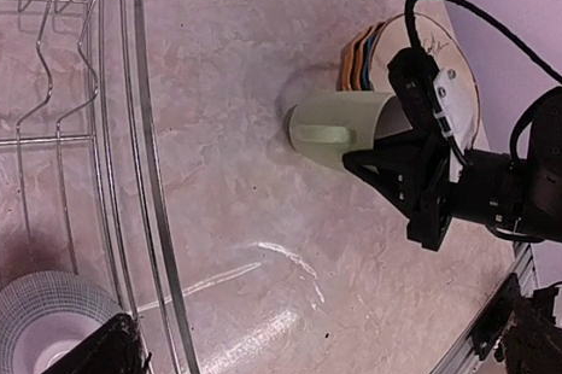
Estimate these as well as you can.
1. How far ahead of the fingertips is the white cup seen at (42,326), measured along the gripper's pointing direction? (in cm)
5.9
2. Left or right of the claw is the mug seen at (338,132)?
right
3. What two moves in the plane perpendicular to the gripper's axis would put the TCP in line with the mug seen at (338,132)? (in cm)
right 2.0 and down 8.1
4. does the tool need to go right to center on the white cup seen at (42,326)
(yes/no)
No
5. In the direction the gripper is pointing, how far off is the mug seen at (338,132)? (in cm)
27.1
